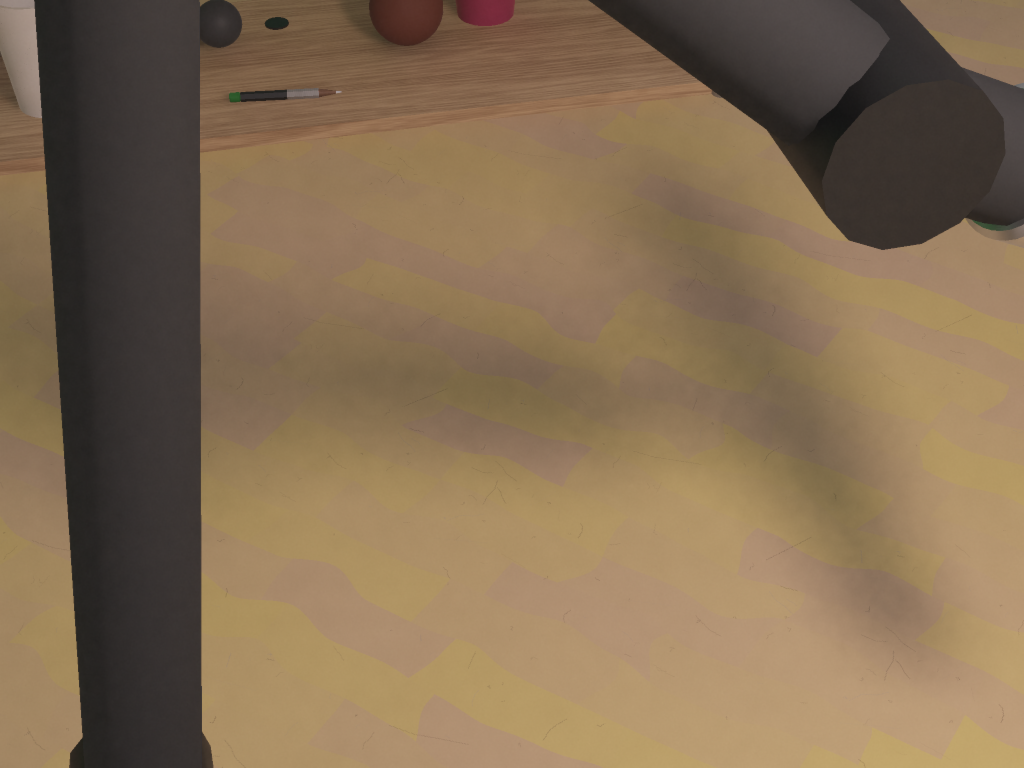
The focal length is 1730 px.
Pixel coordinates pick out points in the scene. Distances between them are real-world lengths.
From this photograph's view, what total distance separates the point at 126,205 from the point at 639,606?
0.564m

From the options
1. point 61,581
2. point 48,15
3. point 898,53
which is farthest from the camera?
point 61,581

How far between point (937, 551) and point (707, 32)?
0.612 m

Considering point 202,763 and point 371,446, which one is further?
point 371,446

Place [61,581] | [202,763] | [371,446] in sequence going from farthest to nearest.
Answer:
[371,446], [61,581], [202,763]

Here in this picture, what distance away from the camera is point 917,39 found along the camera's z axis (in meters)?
0.575

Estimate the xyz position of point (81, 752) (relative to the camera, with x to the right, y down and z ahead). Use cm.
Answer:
(-19.3, 16.5, 77.5)

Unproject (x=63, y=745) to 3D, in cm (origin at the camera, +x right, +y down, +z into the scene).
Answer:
(-24.9, 20.1, 96.1)

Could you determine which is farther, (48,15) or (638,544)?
(638,544)

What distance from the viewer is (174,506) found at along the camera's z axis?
0.636 meters

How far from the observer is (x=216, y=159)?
1.440 meters

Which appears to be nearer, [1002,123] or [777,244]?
[1002,123]

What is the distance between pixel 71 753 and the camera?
2.570ft

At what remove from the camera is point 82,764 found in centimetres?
77.0

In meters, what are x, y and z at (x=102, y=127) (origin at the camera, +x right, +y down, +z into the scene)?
(-0.126, -0.079, 0.532)

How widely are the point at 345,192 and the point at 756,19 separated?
2.907 ft

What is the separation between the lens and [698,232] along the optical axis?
1.353 metres

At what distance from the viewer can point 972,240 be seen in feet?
4.407

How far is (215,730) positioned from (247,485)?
204 mm

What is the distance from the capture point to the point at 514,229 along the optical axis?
135.8cm

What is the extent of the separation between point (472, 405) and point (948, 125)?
2.155 feet

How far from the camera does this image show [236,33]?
5.083 ft

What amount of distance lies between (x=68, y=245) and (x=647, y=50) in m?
1.060
